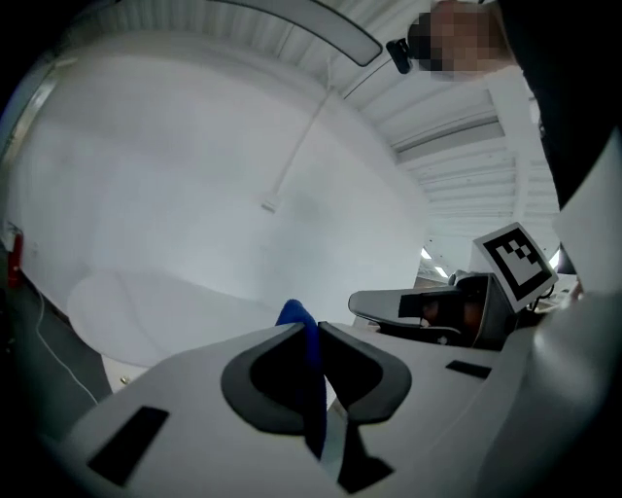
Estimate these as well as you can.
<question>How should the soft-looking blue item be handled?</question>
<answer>Hold it with a gentle, steady grip and lift it slowly so it doesn't slip or snag.</answer>
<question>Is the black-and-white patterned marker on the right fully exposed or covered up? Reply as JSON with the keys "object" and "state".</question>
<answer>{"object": "black-and-white patterned marker", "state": "fully exposed"}</answer>
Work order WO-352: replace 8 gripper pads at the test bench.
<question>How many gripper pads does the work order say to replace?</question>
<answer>The work order says to replace 8 gripper pads.</answer>
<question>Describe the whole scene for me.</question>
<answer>This is a wide, fisheye view of a plain indoor space with white walls and a ribbed pale ceiling. Dark gripper jaws are in the foreground around something blue, and a second device with a square patterned marker is on the right. A person in dark clothing is partly visible at the upper right, with their face blurred out.</answer>
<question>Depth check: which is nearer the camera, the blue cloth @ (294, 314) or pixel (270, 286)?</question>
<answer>The blue cloth @ (294, 314) is nearer the lens.</answer>
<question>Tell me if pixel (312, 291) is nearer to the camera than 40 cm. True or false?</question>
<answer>False</answer>
